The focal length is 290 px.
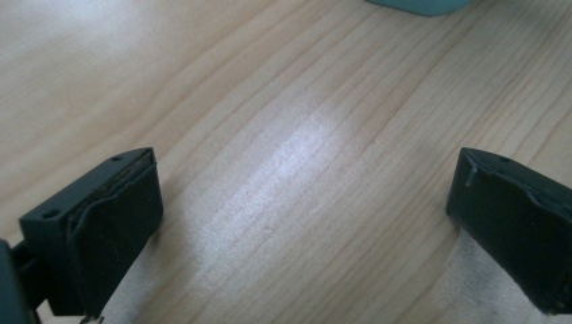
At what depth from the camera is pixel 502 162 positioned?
7.2 cm

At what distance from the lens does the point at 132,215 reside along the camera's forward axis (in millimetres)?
66

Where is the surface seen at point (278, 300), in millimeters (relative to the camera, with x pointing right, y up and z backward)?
(-2, -41, -85)

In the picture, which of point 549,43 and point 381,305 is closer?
point 381,305

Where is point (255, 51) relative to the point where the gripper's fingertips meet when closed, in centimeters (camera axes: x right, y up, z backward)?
(-2.3, 5.2, -0.9)

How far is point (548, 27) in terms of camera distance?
5.13 inches

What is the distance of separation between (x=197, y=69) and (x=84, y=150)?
0.051 meters

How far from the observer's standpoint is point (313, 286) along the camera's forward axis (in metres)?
0.087

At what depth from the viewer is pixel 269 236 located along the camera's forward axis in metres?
0.092

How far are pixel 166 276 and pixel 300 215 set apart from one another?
0.045 meters

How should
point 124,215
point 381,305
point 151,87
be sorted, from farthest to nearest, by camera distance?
1. point 151,87
2. point 381,305
3. point 124,215

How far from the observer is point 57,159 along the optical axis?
0.101m

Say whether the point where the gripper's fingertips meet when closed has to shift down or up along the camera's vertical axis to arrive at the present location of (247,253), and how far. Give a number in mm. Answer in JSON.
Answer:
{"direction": "down", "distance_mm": 22}

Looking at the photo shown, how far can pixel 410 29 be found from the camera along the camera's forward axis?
0.129 m

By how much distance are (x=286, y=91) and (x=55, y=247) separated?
8.7cm

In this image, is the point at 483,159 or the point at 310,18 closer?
the point at 483,159

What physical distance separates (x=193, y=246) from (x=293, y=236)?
0.031 m

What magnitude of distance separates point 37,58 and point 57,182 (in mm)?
58

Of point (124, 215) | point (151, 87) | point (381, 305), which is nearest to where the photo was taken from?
point (124, 215)

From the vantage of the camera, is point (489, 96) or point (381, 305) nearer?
point (381, 305)

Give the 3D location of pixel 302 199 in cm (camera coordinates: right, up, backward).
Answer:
(0.6, -1.3, -9.7)

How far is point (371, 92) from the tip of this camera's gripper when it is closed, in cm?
4.1

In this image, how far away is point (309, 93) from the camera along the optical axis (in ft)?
0.374

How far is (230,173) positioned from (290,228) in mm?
28

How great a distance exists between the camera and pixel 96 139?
0.104 meters

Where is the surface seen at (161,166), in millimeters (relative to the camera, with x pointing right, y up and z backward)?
(-43, -2, -101)

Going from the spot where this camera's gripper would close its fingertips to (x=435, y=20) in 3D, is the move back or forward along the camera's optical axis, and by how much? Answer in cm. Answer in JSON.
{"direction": "forward", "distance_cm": 1.8}
